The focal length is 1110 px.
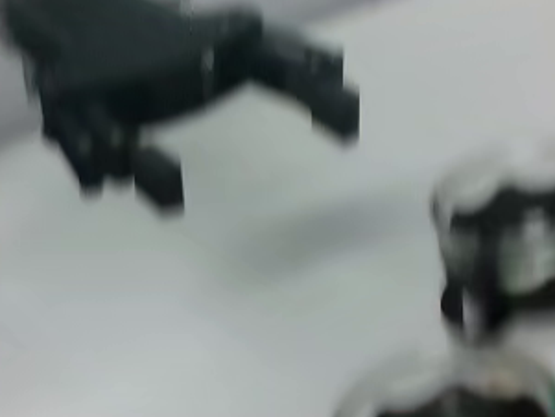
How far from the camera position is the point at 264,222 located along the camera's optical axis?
61.7 cm

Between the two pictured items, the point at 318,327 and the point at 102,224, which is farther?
the point at 102,224

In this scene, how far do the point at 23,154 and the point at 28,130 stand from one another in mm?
44

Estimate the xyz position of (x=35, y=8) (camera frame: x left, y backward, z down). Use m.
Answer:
(0.105, -0.480, -0.087)

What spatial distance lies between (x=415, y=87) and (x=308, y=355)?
251 mm

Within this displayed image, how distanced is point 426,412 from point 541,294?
3.26 inches

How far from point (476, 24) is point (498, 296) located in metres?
0.325

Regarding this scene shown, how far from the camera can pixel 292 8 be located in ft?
2.874

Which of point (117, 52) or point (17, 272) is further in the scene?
point (17, 272)

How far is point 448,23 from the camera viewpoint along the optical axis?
77.0cm

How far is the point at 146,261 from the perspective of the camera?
62.4 cm

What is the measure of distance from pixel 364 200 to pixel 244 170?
0.332 feet

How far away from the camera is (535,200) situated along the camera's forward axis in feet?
1.644

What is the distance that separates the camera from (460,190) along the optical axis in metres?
0.521

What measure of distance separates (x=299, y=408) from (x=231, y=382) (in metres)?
0.043

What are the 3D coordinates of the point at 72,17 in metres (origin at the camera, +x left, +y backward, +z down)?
(0.089, -0.479, -0.083)

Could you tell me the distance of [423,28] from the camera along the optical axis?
774 millimetres

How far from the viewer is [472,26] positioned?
753 mm

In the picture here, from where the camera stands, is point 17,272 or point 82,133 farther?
point 17,272

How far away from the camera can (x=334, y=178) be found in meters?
0.633

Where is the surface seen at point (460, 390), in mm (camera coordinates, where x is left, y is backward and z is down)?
(-67, -420, 67)
